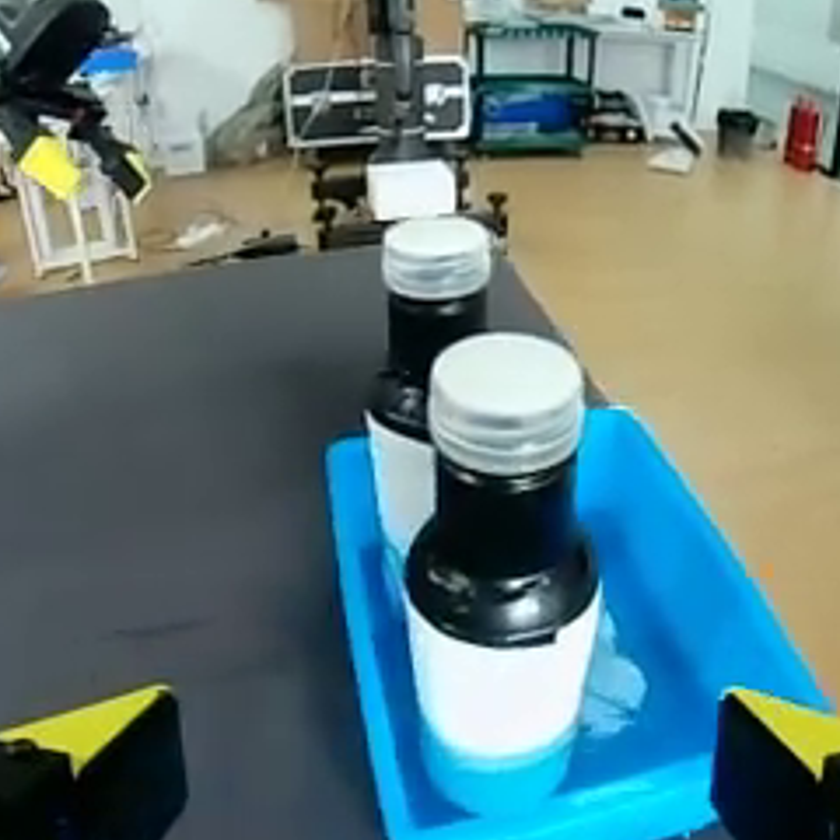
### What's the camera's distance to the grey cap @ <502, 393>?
The range from the camera to the grey cap @ <502, 393> is 7.4 in.

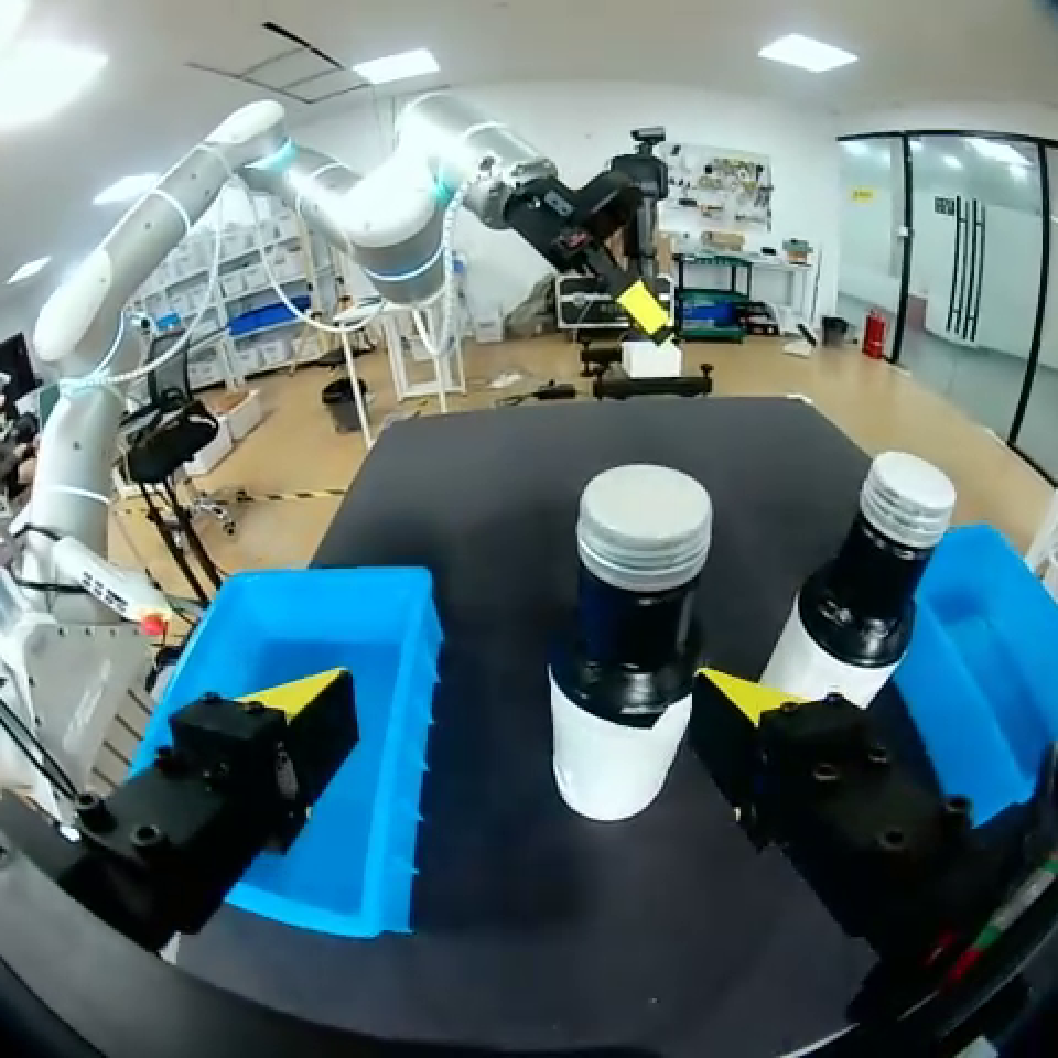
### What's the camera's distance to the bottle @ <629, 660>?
The range from the camera to the bottle @ <629, 660> is 5.8 in.

